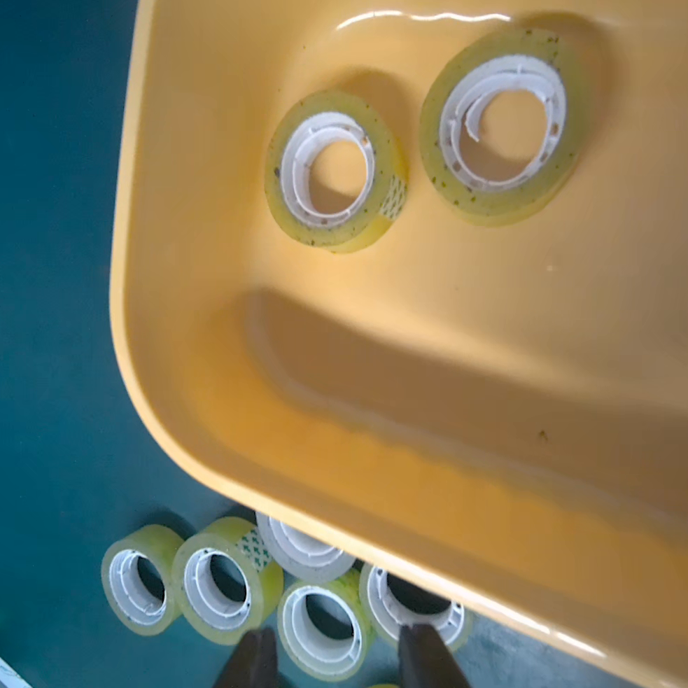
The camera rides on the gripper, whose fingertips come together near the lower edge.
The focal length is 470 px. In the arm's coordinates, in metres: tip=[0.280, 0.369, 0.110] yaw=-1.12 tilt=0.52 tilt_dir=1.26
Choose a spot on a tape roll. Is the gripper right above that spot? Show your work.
Tape roll: at (330, 117)
Spot straight below the gripper: (420, 520)
Offset right in the image ≈ -0.029 m
Offset up in the image ≈ 0.132 m
Image right, in the arm's axes = (cos(yaw), sin(yaw)) = (cos(-1.12), sin(-1.12)) = (0.436, -0.900)
Image up, in the arm's axes = (-sin(yaw), cos(yaw)) = (0.900, 0.436)
Move = offset right × image right + offset up × image up = -0.029 × (0.436, -0.900) + 0.132 × (0.900, 0.436) = (0.106, 0.084) m
Goal = tip + move = (0.280, 0.369) + (0.106, 0.084) = (0.386, 0.453) m
Distance to move = √(0.106² + 0.084²) = 0.135 m
Lined up (within 0.02 m)? 0.135 ≥ 0.02, so no
